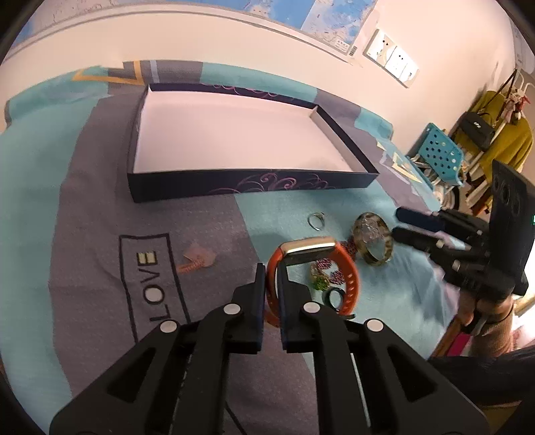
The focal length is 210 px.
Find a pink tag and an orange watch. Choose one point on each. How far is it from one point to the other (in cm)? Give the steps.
Pink tag: at (201, 258), depth ≈ 13.8 cm
Orange watch: at (350, 278), depth ≈ 13.6 cm
Offset in the image plane ≈ 10.8 cm
Depth offset = 13.8 − 13.6 = 0.2 cm
Distance = √(offset in the image plane² + depth offset²) = √(10.8² + 0.2²) = 10.8 cm
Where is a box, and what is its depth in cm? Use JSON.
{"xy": [247, 182], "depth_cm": 17.5}
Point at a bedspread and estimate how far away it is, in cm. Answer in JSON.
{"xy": [100, 268], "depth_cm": 10.1}
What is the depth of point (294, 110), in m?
0.334
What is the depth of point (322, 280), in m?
0.162
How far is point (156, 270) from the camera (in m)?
0.119
